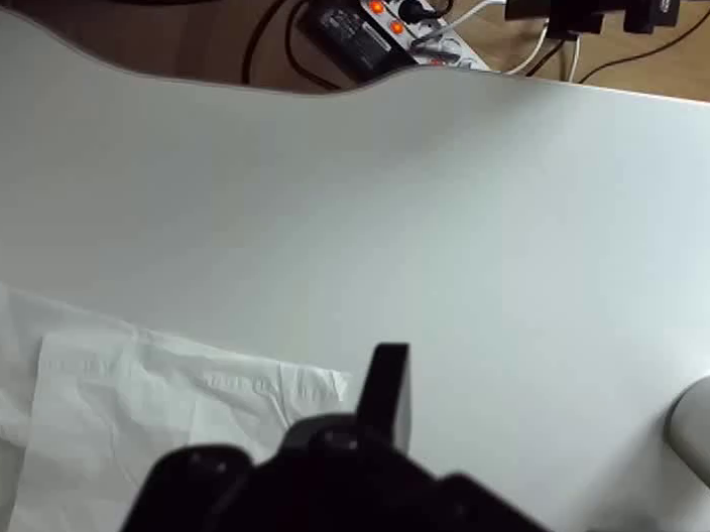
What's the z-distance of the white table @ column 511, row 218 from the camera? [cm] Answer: About 54.6 cm
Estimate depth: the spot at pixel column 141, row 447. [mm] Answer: About 549 mm
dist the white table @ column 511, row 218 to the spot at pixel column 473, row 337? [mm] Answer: About 98 mm
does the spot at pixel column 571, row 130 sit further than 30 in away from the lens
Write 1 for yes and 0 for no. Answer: 0
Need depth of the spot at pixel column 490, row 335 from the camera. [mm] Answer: About 573 mm
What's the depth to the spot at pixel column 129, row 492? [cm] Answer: About 55.5 cm
